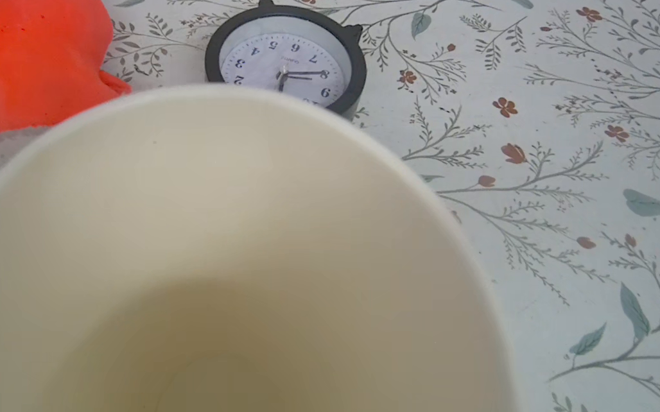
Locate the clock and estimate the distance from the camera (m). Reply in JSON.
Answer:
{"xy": [286, 65], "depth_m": 0.270}

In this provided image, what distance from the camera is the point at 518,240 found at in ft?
0.914

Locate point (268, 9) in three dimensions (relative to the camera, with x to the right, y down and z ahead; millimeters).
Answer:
(-43, -125, 283)

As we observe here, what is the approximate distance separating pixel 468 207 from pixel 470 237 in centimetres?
1.8

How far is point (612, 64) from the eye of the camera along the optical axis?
367 mm

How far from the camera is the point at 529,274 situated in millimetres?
269

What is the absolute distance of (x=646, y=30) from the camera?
0.393 m

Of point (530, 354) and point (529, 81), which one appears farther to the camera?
point (529, 81)

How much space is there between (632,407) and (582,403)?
2.3cm

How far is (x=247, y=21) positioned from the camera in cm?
27.6

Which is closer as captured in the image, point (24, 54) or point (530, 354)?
point (24, 54)

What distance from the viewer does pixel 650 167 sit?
32.2 centimetres

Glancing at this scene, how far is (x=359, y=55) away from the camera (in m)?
0.276

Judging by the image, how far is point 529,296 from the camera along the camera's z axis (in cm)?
26.3

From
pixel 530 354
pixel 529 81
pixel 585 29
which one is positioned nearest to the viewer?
pixel 530 354

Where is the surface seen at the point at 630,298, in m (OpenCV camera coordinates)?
(0.155, 0.045, 0.273)

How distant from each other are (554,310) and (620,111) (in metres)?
0.160

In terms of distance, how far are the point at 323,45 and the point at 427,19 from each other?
0.124m

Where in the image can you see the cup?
(205, 331)
